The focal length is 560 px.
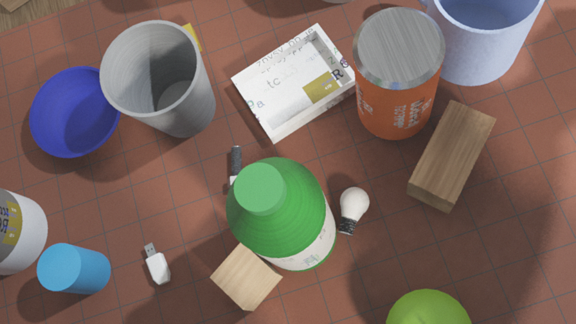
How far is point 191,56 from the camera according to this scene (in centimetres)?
50.5

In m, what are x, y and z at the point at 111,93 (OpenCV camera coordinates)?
(-0.147, -0.057, 0.471)

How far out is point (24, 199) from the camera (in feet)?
1.72

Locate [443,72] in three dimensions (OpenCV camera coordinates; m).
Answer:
(0.140, -0.081, 0.507)

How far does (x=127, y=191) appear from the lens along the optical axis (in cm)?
53.6

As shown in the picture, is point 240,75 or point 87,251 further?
point 240,75

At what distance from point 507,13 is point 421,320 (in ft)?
0.95

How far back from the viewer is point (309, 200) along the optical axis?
1.208 ft

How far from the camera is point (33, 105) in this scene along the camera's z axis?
1.796 feet

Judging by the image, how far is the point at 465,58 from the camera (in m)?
0.47

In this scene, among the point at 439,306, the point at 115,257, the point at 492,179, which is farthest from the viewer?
the point at 115,257

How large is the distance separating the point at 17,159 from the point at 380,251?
1.204 feet

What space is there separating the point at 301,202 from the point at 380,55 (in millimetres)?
124

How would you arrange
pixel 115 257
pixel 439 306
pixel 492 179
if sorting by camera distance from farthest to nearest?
pixel 115 257 → pixel 492 179 → pixel 439 306

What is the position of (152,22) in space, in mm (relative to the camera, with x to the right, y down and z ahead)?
(-115, -118, 476)

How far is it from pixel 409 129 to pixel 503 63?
98 millimetres

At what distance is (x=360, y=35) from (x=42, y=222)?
1.125 ft

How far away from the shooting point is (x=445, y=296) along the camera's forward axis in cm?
42.5

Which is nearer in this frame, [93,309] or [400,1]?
[93,309]

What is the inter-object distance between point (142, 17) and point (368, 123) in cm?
26.8

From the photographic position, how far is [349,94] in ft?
1.72

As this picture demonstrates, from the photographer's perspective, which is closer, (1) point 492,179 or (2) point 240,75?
(1) point 492,179

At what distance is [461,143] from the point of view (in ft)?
1.50
